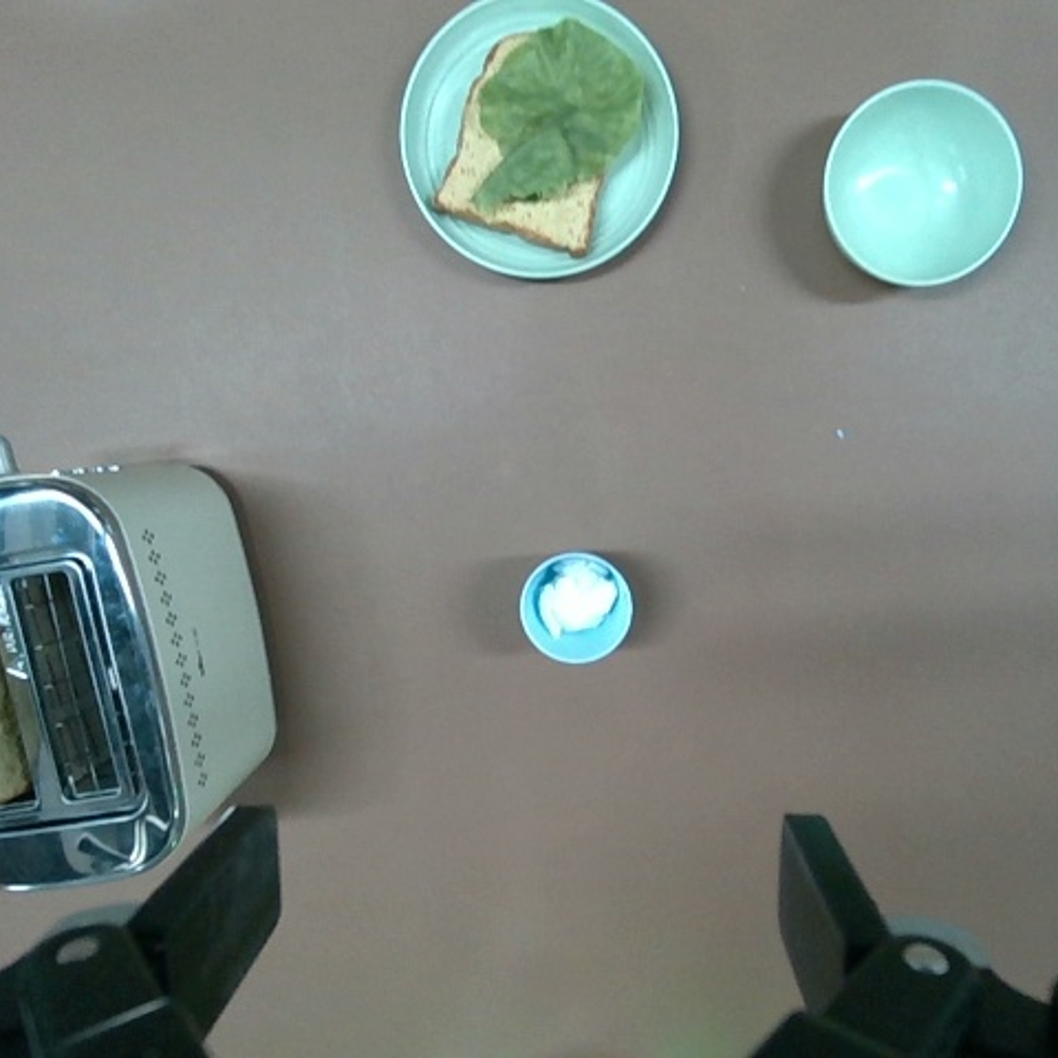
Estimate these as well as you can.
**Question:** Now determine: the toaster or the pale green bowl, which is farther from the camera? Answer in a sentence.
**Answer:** It would be the pale green bowl.

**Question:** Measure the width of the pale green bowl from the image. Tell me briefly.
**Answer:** Roughly 0.13 m.

